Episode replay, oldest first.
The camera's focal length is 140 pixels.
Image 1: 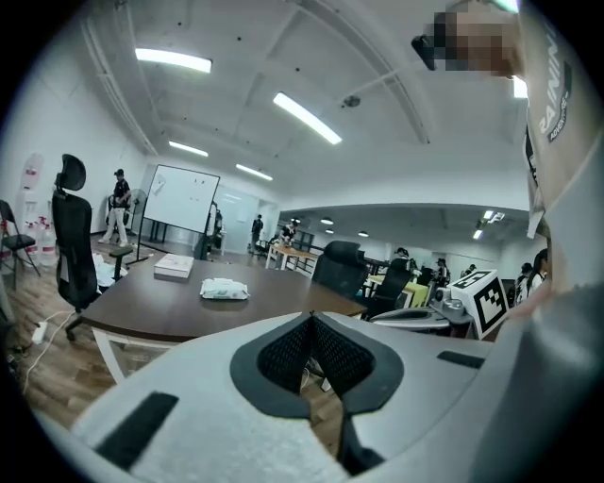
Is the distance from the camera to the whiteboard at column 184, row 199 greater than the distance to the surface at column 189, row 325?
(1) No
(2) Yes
(2)
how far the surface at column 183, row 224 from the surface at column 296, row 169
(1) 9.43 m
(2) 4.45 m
(2)
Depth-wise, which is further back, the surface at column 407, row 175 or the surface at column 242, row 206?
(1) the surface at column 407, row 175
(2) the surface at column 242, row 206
(2)
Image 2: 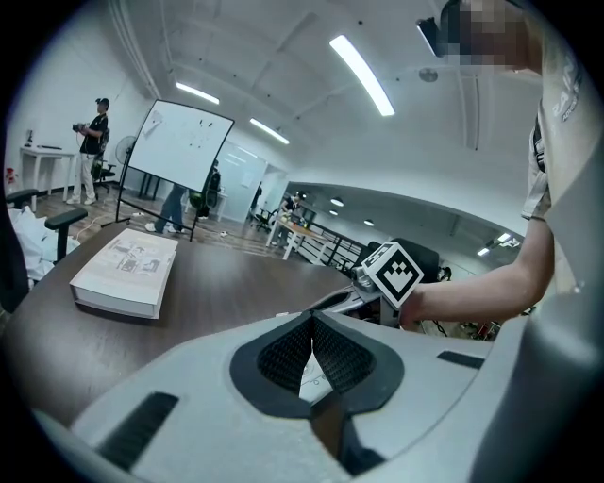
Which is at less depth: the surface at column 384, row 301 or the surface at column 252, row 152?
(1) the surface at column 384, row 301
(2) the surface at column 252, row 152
(1)
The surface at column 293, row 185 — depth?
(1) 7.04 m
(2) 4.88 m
(2)
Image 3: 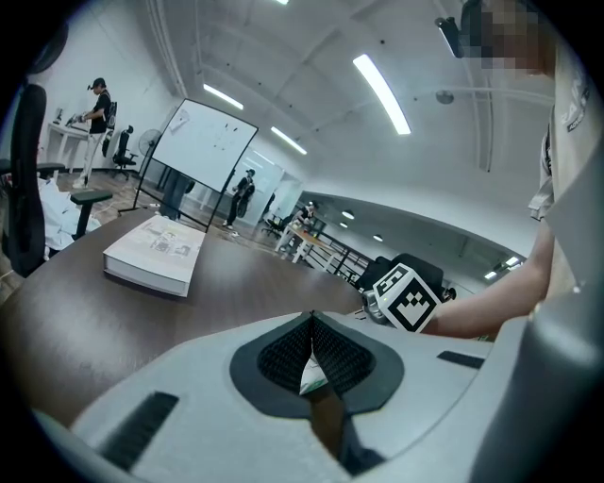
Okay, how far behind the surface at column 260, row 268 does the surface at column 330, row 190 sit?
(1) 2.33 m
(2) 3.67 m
(2)
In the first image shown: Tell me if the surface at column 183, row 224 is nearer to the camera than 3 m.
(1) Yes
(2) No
(1)
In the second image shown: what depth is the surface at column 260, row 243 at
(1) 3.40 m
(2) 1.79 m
(1)
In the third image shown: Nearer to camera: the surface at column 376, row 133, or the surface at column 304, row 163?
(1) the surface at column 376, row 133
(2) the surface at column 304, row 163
(1)
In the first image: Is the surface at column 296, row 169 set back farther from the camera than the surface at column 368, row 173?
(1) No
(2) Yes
(2)
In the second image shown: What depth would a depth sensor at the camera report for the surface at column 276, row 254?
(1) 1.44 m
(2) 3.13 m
(2)
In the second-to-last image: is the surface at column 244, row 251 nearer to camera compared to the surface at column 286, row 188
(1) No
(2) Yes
(2)
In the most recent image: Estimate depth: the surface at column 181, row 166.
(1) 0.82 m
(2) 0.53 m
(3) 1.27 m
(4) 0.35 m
(3)
